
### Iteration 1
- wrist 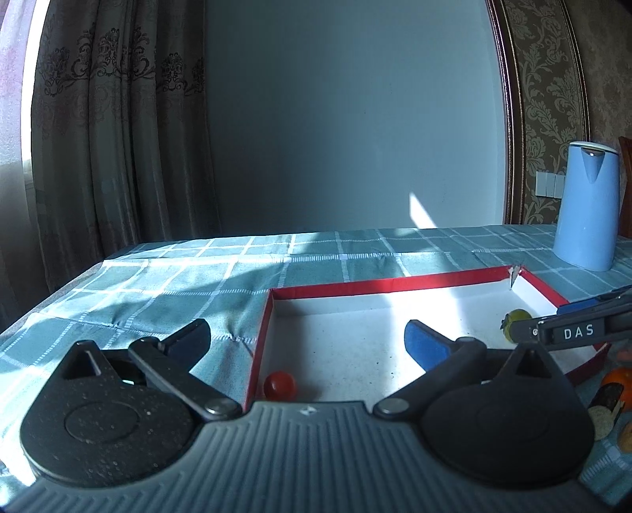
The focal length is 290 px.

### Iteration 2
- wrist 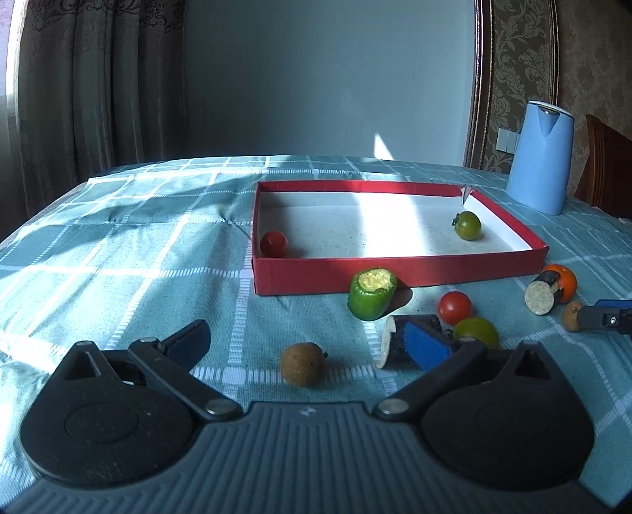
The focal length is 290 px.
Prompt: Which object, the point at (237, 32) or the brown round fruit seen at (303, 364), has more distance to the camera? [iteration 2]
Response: point at (237, 32)

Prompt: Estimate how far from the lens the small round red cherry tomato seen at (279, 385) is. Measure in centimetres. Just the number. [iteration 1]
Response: 19.5

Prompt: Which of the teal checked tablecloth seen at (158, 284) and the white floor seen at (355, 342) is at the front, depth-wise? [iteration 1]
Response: white floor

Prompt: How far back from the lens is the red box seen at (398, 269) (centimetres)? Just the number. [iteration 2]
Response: 22.7

